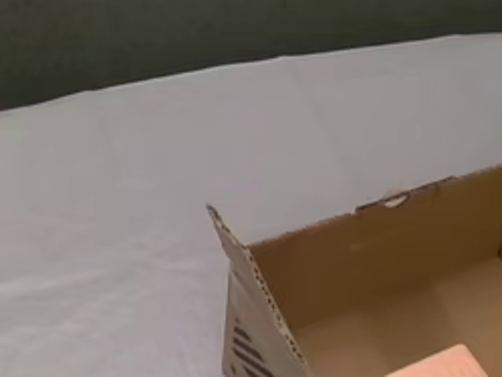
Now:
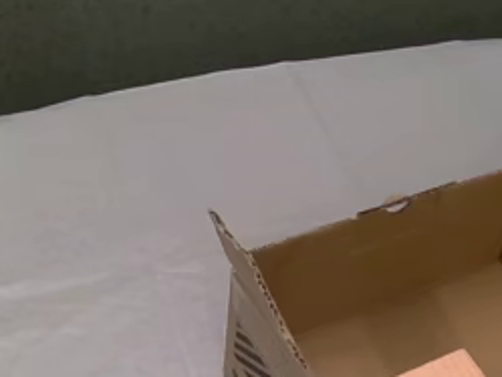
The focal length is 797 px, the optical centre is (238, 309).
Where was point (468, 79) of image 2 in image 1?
[467, 74]
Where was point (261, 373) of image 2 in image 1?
[259, 369]
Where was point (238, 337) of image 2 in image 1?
[237, 332]
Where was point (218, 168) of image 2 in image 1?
[217, 163]
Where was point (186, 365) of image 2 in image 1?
[185, 361]
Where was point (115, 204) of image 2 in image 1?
[114, 200]
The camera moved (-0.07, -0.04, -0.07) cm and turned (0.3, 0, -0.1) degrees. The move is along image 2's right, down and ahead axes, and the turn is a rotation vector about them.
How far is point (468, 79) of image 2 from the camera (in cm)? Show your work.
In image 1: (467, 74)
Lens distortion: small
Corrected for the turn = (467, 74) rotated by (-0.3, 0, 0.1) degrees = (467, 79)
Shift in x = 467 - 468 = -1 px, too small to triangulate
Depth ≈ 74.0 cm
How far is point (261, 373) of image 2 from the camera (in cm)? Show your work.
In image 1: (259, 369)
Lens distortion: small
Corrected for the turn = (259, 369) rotated by (-0.3, 0, 0.1) degrees = (259, 373)
Shift in x = 259 - 261 = -2 px, too small to triangulate
Depth ≈ 43.7 cm
